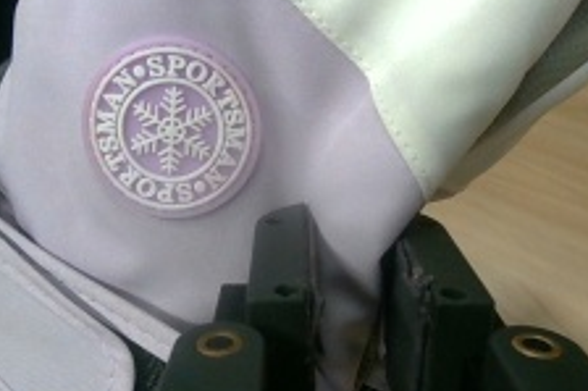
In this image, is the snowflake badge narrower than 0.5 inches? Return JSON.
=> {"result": false}
